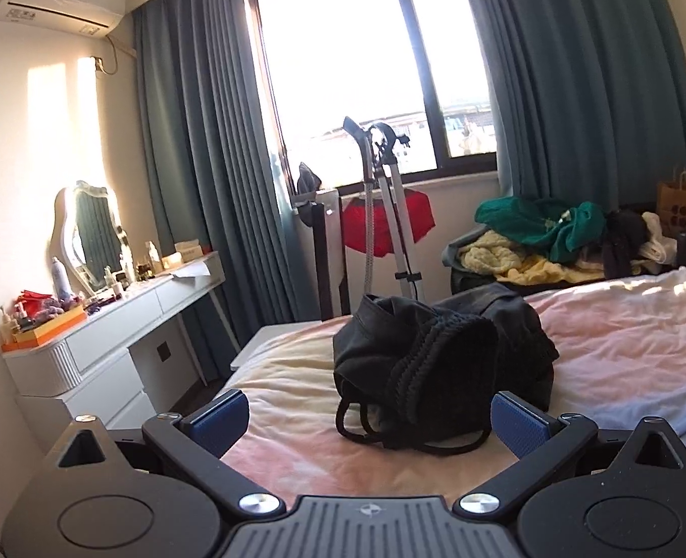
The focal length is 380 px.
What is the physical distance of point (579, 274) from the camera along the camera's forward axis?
1.208 metres

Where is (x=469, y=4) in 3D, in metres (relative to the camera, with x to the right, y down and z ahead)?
(0.562, -1.318, 1.370)

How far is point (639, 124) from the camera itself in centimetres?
134.4

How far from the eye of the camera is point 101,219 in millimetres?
1600

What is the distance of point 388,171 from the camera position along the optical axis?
1290 millimetres

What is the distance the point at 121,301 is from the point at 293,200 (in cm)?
103.3

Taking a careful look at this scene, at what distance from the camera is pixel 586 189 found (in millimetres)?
1503

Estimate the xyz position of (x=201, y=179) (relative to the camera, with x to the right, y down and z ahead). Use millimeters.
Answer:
(-778, -548, 1925)

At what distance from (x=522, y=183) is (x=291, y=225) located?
3.815 ft

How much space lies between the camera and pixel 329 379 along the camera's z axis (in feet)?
2.004

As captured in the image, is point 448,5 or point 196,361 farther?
point 196,361

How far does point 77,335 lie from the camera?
3.327ft

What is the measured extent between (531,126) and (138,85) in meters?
2.195

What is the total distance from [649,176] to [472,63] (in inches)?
42.87

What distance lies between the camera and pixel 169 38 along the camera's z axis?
5.770 feet

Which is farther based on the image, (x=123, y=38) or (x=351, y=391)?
(x=123, y=38)

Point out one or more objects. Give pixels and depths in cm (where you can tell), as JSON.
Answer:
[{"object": "window", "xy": [368, 68]}, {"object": "mirror", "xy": [90, 240]}, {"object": "white dressing table", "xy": [110, 326], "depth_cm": 117.6}, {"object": "bed", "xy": [645, 336], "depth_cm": 49.5}]

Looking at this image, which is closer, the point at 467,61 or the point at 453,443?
the point at 453,443
